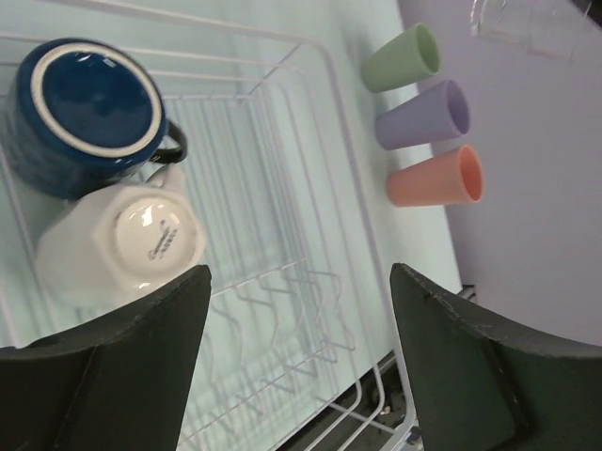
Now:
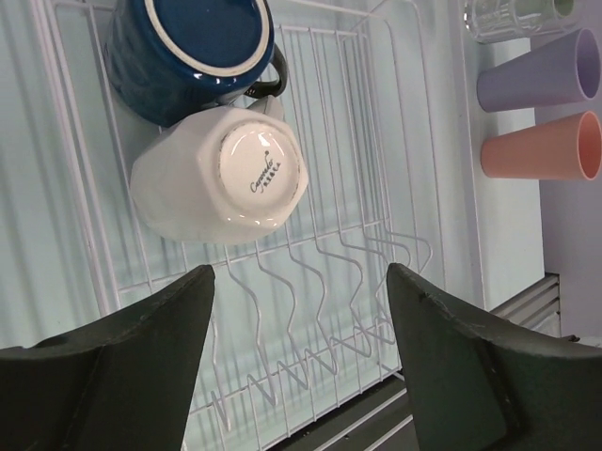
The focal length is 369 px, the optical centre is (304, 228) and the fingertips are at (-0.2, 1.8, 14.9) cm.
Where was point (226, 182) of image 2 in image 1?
[124, 254]
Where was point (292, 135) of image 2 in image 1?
[185, 203]
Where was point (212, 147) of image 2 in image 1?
[106, 224]
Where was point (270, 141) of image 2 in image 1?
[165, 211]
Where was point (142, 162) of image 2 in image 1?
[47, 238]
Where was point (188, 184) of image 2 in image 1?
[88, 260]
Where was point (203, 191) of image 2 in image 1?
[102, 265]
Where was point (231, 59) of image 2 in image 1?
[125, 140]
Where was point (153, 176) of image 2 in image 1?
[56, 253]
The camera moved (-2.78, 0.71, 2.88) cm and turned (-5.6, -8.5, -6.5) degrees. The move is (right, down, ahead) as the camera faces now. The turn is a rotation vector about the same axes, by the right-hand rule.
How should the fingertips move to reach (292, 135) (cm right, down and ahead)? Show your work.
Same point in image 1: (185, 203)
Lens distortion: small
Corrected for the turn = (185, 203) rotated by (5.6, 8.5, 6.5) degrees = (247, 158)
Shift in x = 247 - 292 = -45 px
Pixels from centre = 247 - 304 = -57 px
Depth = (focal length × move right - pixels from centre × move ahead) / shift = (369 × (-2.78) - (-57) × 2.88) / (-45) = (-1025.82 - (-164.16)) / (-45) = -861.66 / (-45) = 19.1 cm
Right of the camera = (x - centre x) × depth / focal length = (292 - 304) × 19.1 / 369 = -0.6 cm
Down from the camera = (y - centre y) × depth / focal length = (135 - 228) × 19.1 / 369 = -4.8 cm
Offset = (right, down, depth) - fingertips = (-0.6, -4.8, 19.1) - (-0.2, 1.8, 14.9) = (-0.4, -6.6, 4.2) cm
If I closed now, would that point be between the fingertips? no
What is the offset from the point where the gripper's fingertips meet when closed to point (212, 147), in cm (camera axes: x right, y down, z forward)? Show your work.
Same point in image 1: (106, 224)
Lens distortion: small
Corrected for the turn = (106, 224) rotated by (5.6, 8.5, 6.5) degrees = (174, 171)
Shift in x = 174 - 212 = -38 px
Pixels from centre = 174 - 304 = -130 px
Depth = (focal length × move right - pixels from centre × move ahead) / shift = (369 × (-2.78) - (-130) × 2.88) / (-38) = (-1025.82 - (-374.4)) / (-38) = -651.42 / (-38) = 17.1 cm
Right of the camera = (x - centre x) × depth / focal length = (212 - 304) × 17.1 / 369 = -4.3 cm
Down from the camera = (y - centre y) × depth / focal length = (147 - 228) × 17.1 / 369 = -3.8 cm
Offset = (right, down, depth) - fingertips = (-4.3, -3.8, 17.1) - (-0.2, 1.8, 14.9) = (-4.1, -5.6, 2.2) cm
If I closed now, would that point be between the fingertips? no
